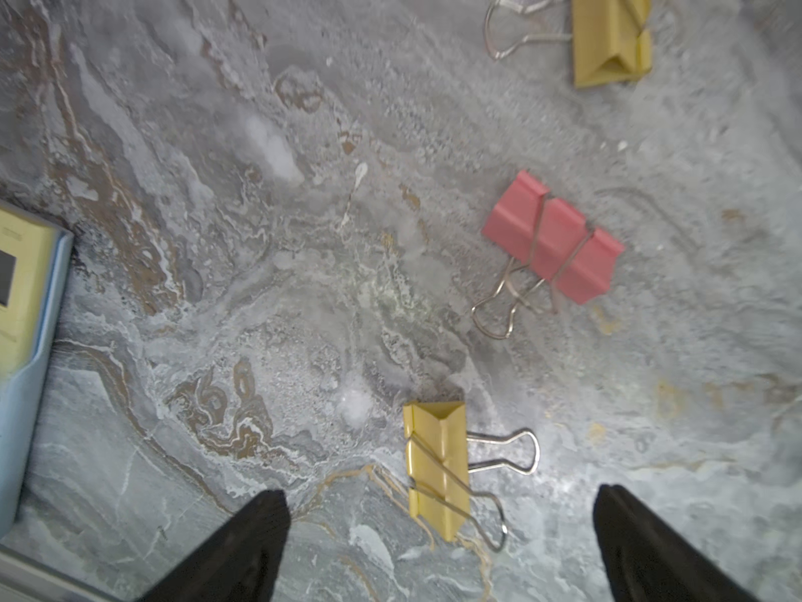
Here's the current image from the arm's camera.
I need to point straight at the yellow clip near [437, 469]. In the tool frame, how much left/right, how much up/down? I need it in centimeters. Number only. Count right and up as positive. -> (-0.1, -3.1)
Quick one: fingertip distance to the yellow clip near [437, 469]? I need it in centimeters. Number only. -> 4.6
